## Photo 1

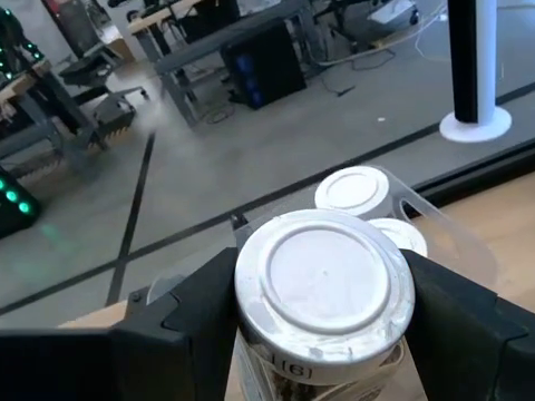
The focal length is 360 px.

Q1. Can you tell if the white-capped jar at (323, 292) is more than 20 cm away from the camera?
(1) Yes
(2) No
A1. 2

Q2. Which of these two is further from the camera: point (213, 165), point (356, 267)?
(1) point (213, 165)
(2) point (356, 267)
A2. 1

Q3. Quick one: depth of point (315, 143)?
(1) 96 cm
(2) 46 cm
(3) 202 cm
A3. 3

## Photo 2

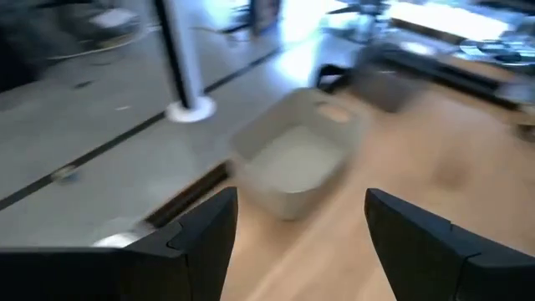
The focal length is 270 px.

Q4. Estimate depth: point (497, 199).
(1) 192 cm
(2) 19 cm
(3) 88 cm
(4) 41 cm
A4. 4

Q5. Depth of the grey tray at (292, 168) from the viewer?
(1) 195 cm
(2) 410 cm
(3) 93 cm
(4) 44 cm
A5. 4

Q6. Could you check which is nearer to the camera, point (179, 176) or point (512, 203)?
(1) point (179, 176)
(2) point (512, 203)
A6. 2

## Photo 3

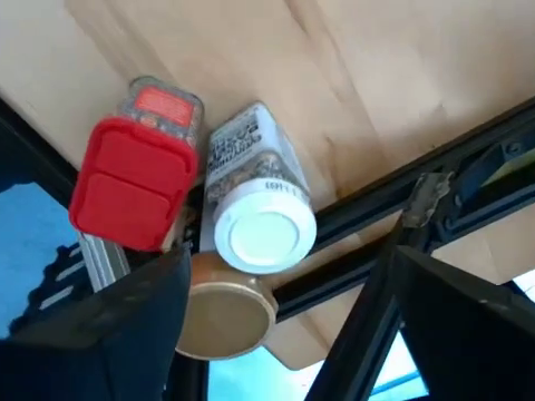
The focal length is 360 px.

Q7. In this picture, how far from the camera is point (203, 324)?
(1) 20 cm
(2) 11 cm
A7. 1

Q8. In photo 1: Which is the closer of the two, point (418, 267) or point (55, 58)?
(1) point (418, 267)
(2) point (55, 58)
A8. 1

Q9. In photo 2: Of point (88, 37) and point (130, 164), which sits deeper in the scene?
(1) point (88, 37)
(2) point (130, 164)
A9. 1

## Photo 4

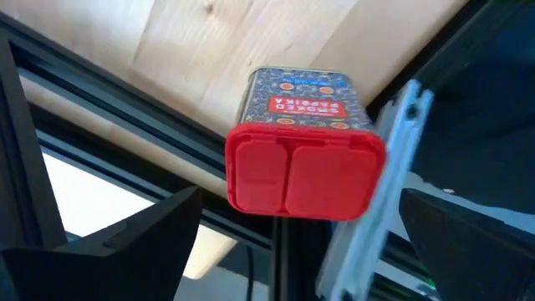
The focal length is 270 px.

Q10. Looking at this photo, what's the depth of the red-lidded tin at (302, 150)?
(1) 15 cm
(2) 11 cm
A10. 2

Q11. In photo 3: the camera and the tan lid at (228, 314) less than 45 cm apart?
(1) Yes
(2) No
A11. 1

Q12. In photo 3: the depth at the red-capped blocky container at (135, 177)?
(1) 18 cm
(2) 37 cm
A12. 1

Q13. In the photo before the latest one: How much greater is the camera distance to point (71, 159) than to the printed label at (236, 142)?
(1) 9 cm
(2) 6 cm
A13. 2

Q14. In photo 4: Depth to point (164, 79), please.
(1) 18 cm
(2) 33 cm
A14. 1

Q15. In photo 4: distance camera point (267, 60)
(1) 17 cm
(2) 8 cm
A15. 1

